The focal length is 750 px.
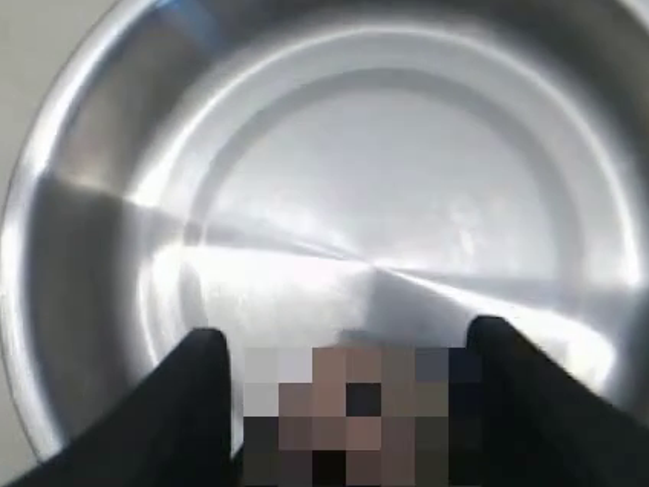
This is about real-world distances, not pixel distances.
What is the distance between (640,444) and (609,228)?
0.444 ft

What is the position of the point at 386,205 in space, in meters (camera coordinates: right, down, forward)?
(0.018, -0.011, 0.220)

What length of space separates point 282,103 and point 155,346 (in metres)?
0.081

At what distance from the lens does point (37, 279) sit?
19.3cm

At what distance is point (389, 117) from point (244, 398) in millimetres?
92

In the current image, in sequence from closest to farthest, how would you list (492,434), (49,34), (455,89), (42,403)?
(492,434) → (42,403) → (455,89) → (49,34)

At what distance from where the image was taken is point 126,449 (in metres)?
0.081

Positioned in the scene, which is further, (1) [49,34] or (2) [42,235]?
(1) [49,34]

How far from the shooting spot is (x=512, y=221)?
0.213 m

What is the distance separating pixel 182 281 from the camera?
22.5 centimetres

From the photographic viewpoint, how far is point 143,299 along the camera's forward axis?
22.3 centimetres

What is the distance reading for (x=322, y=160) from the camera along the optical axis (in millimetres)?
224

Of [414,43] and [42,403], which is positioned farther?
[414,43]

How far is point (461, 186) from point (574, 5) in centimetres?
5.8

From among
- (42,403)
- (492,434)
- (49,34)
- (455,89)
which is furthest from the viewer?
(49,34)

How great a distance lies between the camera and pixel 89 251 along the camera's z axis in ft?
0.694

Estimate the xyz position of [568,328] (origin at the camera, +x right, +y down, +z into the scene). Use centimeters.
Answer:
(6.6, 2.3, 20.8)

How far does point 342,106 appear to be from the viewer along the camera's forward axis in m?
0.224

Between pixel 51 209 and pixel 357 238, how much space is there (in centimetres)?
8.5

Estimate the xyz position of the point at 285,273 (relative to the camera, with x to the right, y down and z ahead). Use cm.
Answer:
(-1.1, 0.9, 22.2)

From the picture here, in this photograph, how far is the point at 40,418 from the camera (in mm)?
185

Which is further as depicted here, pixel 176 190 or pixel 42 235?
pixel 176 190

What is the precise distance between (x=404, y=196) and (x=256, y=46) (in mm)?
63
